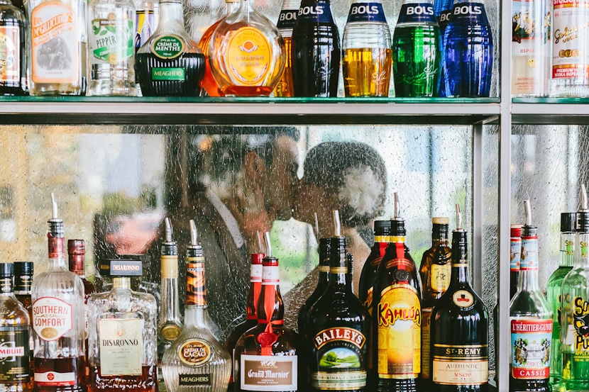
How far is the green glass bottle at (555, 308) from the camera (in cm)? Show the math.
Endpoints: (567, 212), (550, 382)
Physical size ≈ 25.4 cm
Apparent size = √((567 − 550)² + (382 − 212)²) = 171 px
Focal length ≈ 1340 px
Depth = focal length × physical size ÷ apparent size = 1340 × 25.4 ÷ 171 = 199.0 cm
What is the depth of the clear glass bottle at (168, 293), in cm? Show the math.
Endpoints: (168, 217), (168, 347)
Physical size ≈ 19.5 cm
Apparent size = 347 − 217 = 130 px
Depth = focal length × physical size ÷ apparent size = 1340 × 19.5 ÷ 130 = 201.0 cm
